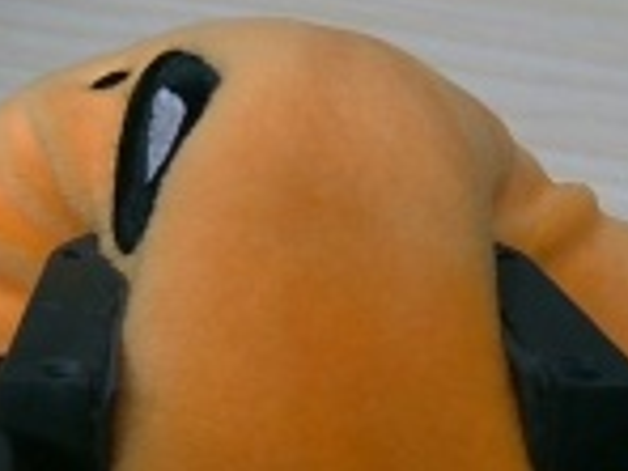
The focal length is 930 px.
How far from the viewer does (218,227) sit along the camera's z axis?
89 mm

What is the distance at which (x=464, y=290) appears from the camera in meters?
0.089

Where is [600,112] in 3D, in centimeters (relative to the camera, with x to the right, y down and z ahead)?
(7.9, -3.4, 26.8)

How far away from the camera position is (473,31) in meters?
0.287

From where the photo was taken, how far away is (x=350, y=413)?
0.261 feet

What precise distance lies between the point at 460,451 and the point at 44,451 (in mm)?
35

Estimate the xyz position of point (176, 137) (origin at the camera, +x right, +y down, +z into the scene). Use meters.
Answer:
(-0.016, -0.011, 0.103)

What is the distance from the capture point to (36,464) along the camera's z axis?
0.072 metres

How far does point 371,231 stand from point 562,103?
0.640 feet

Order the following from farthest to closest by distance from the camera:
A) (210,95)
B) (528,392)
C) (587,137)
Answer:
(587,137)
(210,95)
(528,392)

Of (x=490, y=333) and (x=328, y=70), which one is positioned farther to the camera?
(x=328, y=70)

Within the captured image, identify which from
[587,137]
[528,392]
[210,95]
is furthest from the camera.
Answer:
[587,137]

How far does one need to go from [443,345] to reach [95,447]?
0.105 feet

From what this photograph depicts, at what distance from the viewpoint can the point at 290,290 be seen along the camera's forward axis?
0.279ft

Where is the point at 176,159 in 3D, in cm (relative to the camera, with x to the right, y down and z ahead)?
(-1.5, -0.8, 9.8)

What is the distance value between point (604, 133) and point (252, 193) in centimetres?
19.5

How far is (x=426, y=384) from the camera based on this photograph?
82mm

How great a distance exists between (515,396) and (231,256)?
28mm

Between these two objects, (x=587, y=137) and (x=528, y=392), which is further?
(x=587, y=137)

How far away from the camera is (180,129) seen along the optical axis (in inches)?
4.07

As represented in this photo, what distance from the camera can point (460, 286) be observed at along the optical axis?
0.089 meters
